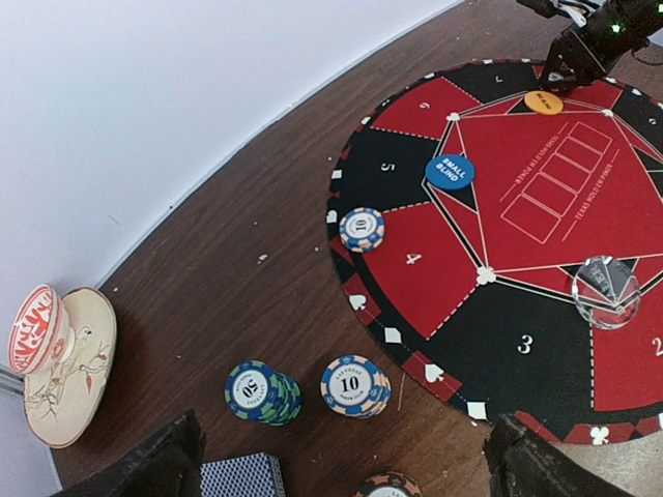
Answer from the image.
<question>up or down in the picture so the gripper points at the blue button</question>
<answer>up</answer>
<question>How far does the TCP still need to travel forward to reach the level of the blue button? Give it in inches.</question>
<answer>~10.5 inches</answer>
